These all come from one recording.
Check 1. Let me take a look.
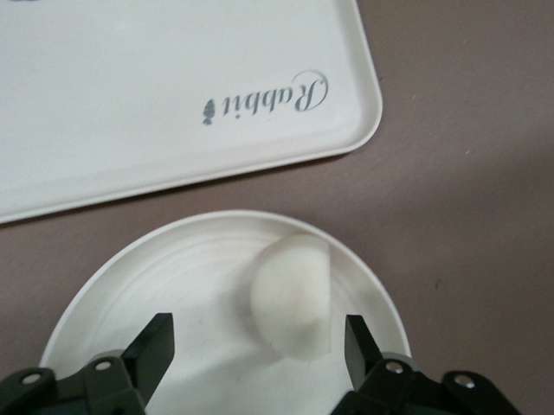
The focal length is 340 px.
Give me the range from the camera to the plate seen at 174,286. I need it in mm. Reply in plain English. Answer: Approximately 193 mm.
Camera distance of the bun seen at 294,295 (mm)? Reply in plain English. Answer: Close to 178 mm.
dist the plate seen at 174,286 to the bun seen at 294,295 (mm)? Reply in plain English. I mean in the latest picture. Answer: Somewhere around 71 mm.
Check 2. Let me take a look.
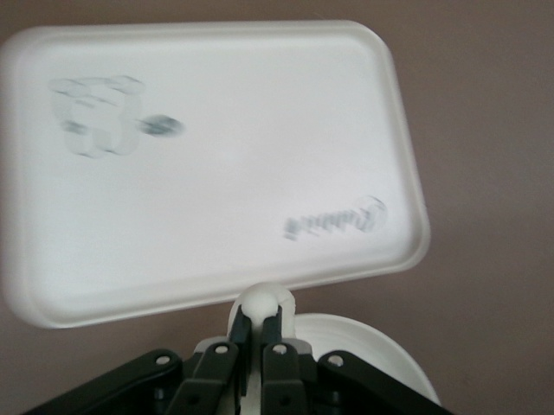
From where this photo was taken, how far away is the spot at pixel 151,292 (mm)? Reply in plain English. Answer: Roughly 238 mm from the viewpoint.
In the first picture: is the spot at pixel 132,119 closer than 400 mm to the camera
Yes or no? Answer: Yes.
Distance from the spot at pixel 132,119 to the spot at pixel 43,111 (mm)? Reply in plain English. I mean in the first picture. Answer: They're about 50 mm apart.
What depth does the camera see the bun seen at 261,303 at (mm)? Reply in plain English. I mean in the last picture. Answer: Around 143 mm.
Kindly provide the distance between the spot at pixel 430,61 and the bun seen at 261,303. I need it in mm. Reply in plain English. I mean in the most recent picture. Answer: Straight line: 291 mm.
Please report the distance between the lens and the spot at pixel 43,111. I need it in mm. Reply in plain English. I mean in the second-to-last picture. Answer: Its depth is about 194 mm.
